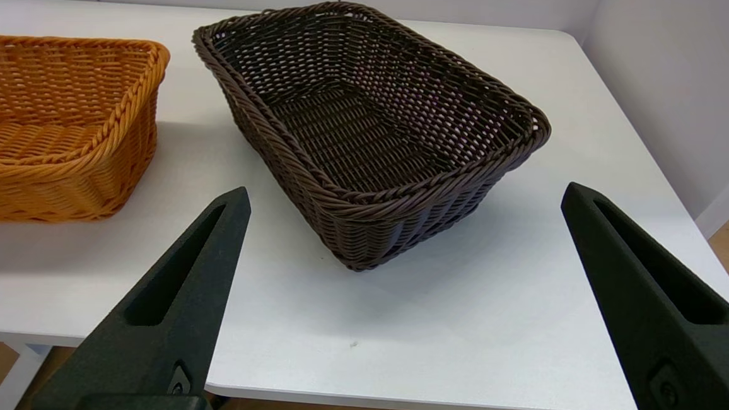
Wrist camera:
> Depth reading at the surface at (x=412, y=338)?
317 mm
> Check: the white table located at (x=316, y=313) nearer than 170 mm to camera?
Nope
> how far away is the surface at (x=388, y=237) from the white table located at (x=316, y=313)
83 mm
> Which is at less depth: the surface at (x=375, y=323) or the surface at (x=629, y=74)?
The surface at (x=375, y=323)
> What depth does the camera see the surface at (x=110, y=385) at?
59 mm
> Less than 600 mm from the camera: is that where the surface at (x=388, y=237) is?
Yep
> How far is the surface at (x=22, y=291) from me, looking through this camera?
294 mm
